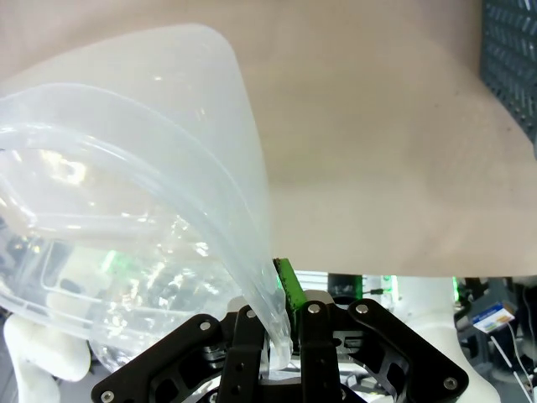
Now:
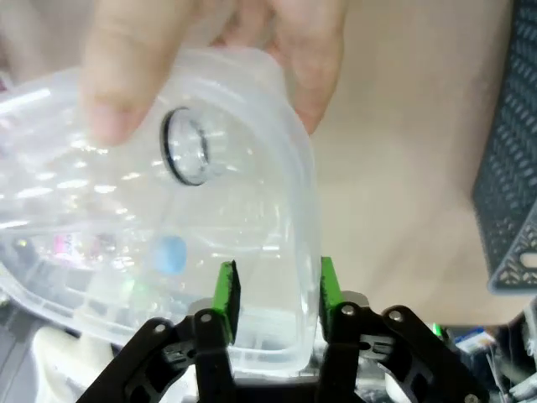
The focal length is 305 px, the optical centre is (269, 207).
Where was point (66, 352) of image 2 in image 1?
[34, 339]
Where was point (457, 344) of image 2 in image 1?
[475, 324]
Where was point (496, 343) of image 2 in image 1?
[517, 321]
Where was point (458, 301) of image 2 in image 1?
[485, 240]
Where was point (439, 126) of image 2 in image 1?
out of view
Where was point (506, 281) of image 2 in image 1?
out of view
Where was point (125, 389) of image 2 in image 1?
on the gripper
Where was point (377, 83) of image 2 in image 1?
out of view
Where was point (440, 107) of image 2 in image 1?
out of view
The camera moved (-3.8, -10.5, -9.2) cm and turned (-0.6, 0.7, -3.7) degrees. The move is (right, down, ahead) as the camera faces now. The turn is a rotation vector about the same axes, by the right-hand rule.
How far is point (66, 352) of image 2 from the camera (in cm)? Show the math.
Match in image 1: (34, 339)
Lens distortion: too large to triangulate
Depth by eye: about 58.4 cm
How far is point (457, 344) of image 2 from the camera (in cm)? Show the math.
Match in image 1: (475, 324)
Lens distortion: too large to triangulate
Depth by eye: about 139.4 cm
